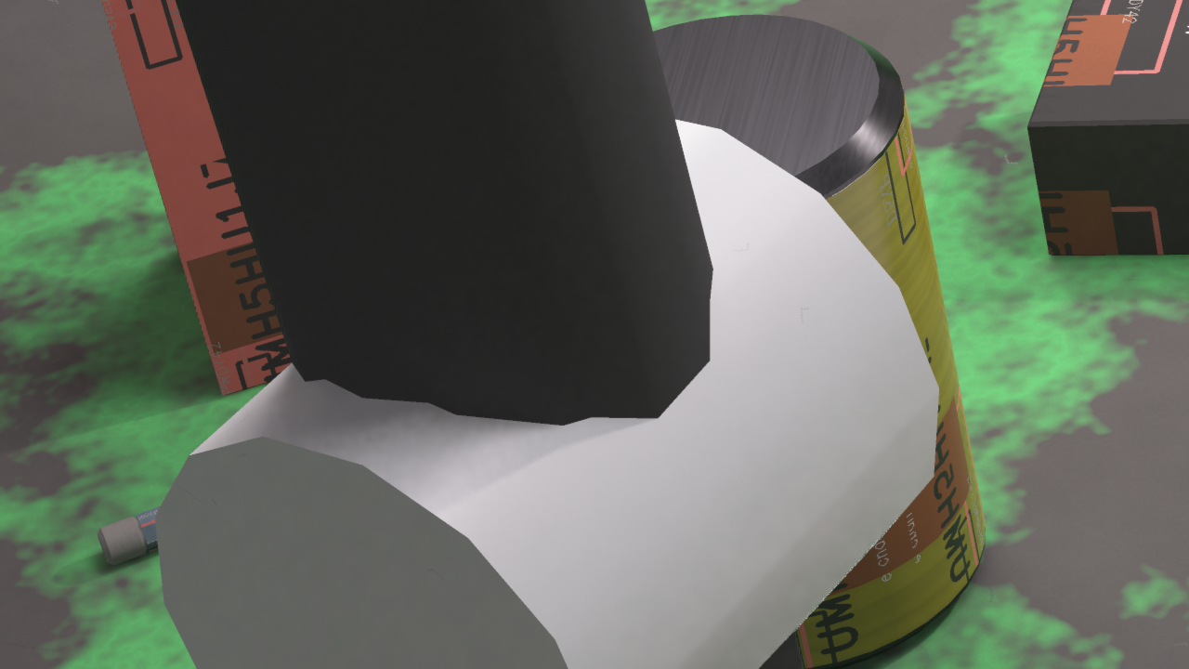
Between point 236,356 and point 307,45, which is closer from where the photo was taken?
point 307,45

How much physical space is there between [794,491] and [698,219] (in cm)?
4.3

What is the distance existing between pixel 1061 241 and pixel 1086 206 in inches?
0.44

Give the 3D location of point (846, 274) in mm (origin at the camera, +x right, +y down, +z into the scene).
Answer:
(38, -9, 643)

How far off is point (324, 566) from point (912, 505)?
0.221 m

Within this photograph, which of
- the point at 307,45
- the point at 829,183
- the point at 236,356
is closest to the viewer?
the point at 307,45

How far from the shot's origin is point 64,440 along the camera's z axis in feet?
3.115

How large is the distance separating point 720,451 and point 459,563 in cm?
4.6

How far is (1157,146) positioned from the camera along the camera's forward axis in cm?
90.6

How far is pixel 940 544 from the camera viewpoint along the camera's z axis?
0.824 metres

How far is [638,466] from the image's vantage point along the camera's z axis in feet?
2.002

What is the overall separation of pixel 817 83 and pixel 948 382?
66 millimetres

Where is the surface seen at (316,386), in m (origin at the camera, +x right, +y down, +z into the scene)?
(-0.040, 0.007, 0.615)

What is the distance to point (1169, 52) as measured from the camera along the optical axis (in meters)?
0.924

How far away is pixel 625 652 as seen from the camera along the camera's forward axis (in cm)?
60.3

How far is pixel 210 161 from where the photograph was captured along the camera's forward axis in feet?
3.016

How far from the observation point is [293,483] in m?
0.609

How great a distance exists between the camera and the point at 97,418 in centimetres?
95.4

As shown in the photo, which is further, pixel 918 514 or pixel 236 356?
pixel 236 356

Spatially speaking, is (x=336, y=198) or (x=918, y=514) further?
(x=918, y=514)

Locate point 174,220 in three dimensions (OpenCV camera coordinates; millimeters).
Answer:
(-91, -25, 925)

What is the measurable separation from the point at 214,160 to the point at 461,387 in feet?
1.070

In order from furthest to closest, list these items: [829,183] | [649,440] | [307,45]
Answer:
[829,183] > [649,440] > [307,45]
